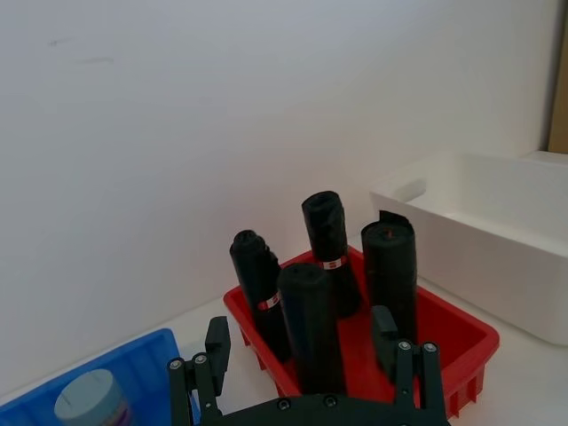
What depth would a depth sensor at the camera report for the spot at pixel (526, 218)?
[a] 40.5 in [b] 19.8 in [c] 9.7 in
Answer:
b
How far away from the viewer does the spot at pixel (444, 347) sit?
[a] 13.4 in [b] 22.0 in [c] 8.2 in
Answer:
a
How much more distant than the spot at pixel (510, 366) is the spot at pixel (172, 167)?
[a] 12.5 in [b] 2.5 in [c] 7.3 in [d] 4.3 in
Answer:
d
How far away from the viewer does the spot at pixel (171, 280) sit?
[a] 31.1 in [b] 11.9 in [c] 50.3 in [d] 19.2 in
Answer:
d
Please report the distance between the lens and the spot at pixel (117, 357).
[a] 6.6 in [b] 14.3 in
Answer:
b
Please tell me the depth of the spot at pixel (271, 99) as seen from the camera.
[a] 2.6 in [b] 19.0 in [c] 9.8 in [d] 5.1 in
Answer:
b
